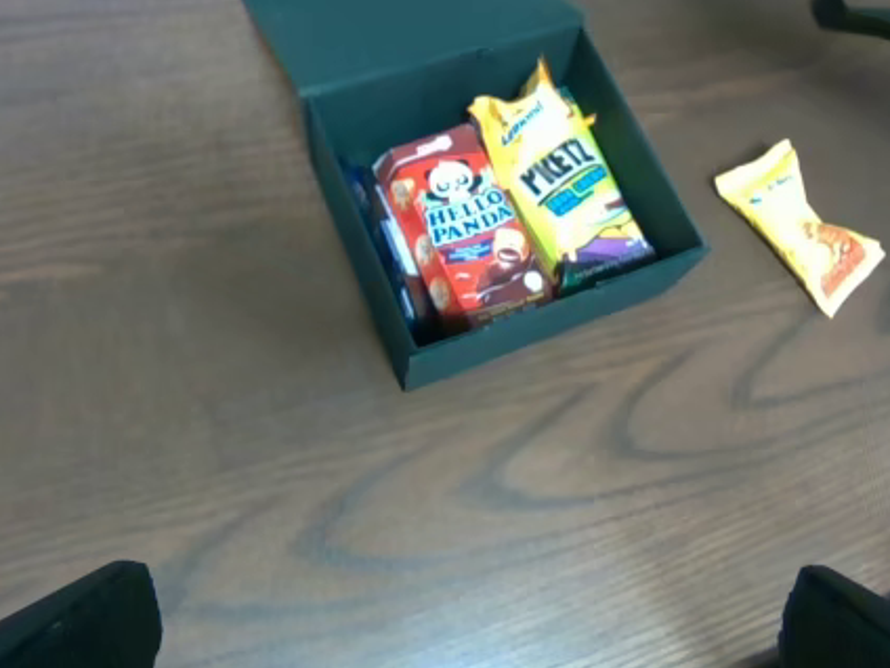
In the photo, the lid at 349,30 is found to the left of the gripper.
Seen from the hand camera, aiming at the lid at 349,30 calls for a shift up.
The forward offset of the lid at 349,30 from the gripper's fingertips along the gripper's pointing direction is 43.0 centimetres.
